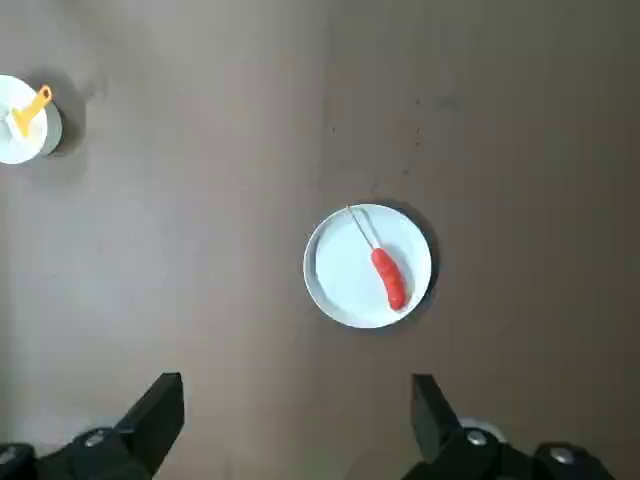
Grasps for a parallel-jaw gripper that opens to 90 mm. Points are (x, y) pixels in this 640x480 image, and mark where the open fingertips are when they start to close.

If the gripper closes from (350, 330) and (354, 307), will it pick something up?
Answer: Yes

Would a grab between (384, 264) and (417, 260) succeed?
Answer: No

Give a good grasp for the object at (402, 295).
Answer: [[369, 266], [432, 258]]

